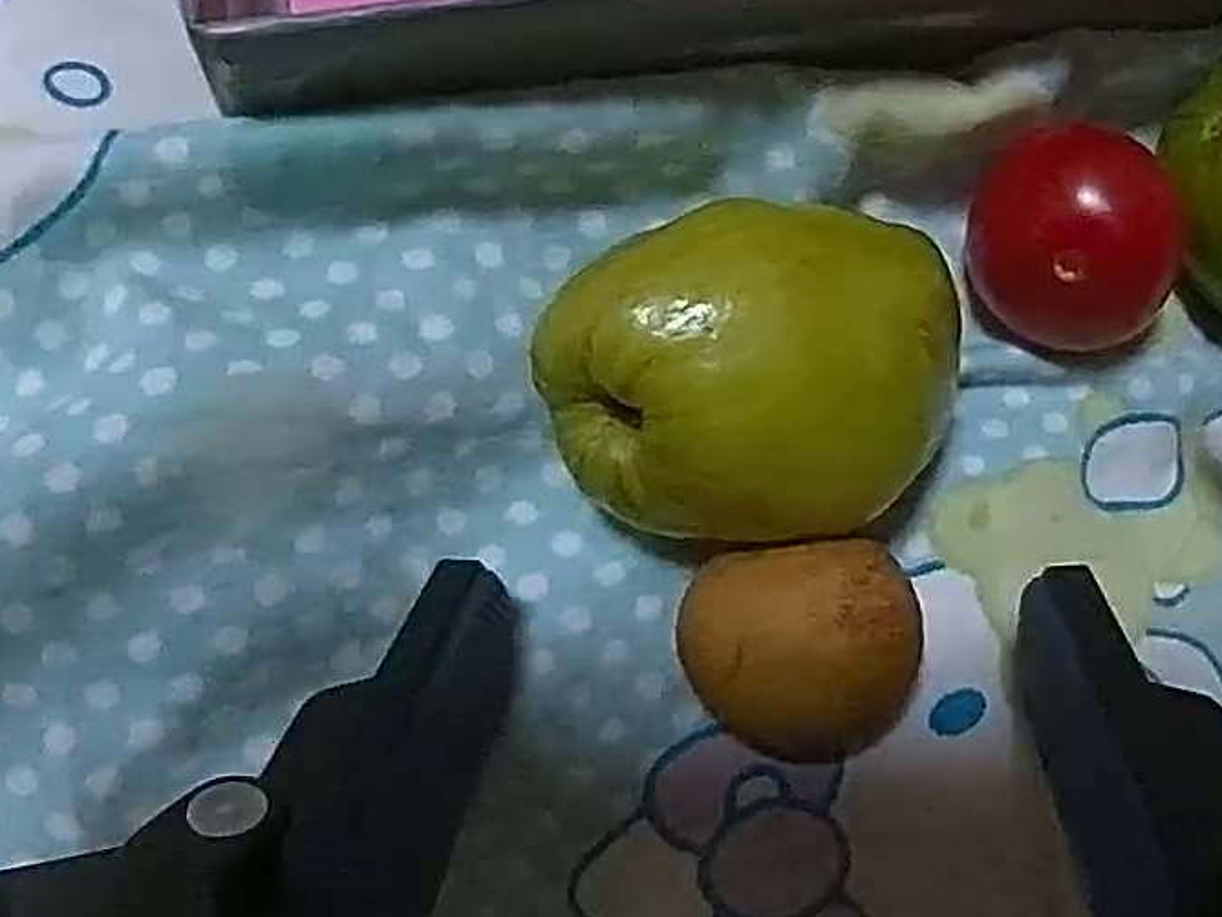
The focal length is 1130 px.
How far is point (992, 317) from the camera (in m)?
0.15
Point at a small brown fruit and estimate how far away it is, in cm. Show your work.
Position in the image: (796, 643)
Edge pixels: (683, 668), (921, 640)
Span in pixels = √((921 - 683)² + (668 - 640)²) = 240 px
Actual span ≈ 2.6 cm
Depth = focal length · actual span / span in pixels = 1130 · 2.6 / 240 = 12.2 cm
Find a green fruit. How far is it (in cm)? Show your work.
Position in the image: (745, 370)
Edge pixels: (532, 352), (951, 389)
Span in pixels = √((951 - 532)² + (389 - 352)²) = 421 px
Actual span ≈ 4.6 cm
Depth = focal length · actual span / span in pixels = 1130 · 4.6 / 421 = 12.3 cm
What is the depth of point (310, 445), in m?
0.11
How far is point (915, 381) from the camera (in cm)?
12.2
